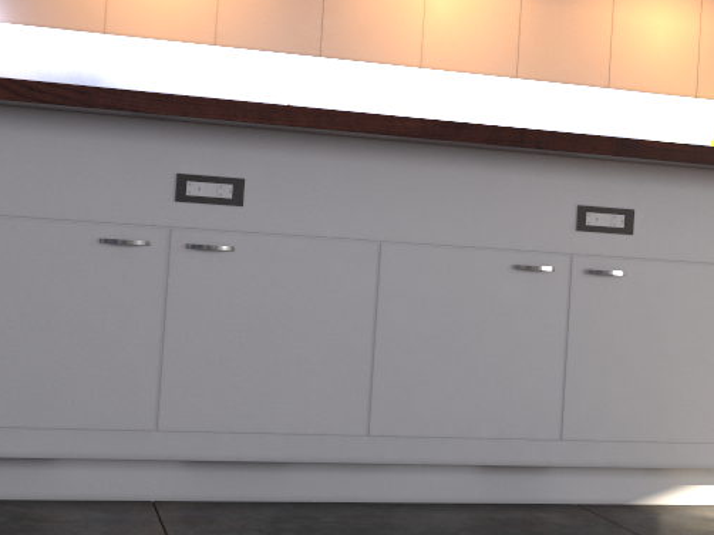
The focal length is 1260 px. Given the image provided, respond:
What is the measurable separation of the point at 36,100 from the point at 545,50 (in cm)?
370

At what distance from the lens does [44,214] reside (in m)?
2.95

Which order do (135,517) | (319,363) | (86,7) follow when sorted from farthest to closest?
1. (86,7)
2. (319,363)
3. (135,517)

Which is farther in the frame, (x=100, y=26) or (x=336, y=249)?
(x=100, y=26)

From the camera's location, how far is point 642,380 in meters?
3.31

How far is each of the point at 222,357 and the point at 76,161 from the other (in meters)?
0.58

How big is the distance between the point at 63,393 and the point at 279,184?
70 centimetres

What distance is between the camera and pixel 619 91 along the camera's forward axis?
6225 millimetres

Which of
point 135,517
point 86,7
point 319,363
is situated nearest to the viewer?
point 135,517

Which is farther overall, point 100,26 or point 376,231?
point 100,26

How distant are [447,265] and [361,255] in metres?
0.22

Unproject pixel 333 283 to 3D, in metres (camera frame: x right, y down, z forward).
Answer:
(-0.06, 0.04, 3.11)

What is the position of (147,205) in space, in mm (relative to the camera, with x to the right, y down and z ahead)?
(-495, -147, 3001)

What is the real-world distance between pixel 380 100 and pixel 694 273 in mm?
3000

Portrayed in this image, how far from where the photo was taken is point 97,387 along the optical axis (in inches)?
117

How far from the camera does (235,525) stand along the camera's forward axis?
2.84m

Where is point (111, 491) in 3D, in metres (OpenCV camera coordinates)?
(-0.58, 0.53, 3.05)

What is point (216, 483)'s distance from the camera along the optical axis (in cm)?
311

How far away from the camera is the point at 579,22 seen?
6.10m

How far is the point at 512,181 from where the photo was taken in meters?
3.22

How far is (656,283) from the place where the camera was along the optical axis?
332 cm

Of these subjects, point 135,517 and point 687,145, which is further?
point 687,145

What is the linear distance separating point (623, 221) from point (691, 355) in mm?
410
